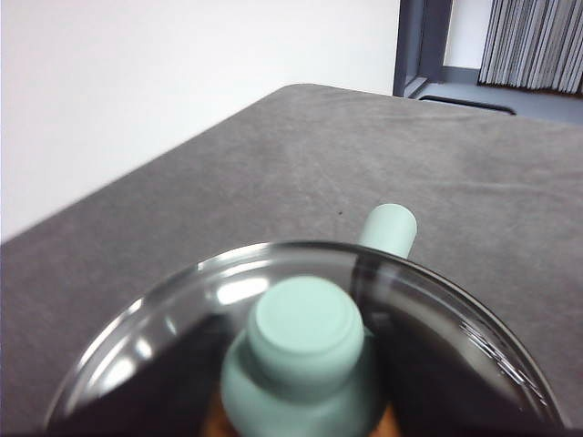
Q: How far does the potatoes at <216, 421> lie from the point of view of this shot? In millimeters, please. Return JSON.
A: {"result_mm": 95}
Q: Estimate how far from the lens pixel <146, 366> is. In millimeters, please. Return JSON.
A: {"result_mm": 88}
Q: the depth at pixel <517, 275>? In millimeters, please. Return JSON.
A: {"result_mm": 379}
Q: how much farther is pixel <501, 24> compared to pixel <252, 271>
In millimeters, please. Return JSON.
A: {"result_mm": 2573}
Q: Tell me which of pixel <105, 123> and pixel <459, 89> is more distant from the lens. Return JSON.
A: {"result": "pixel <459, 89>"}
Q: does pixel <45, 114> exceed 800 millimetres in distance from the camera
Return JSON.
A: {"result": false}
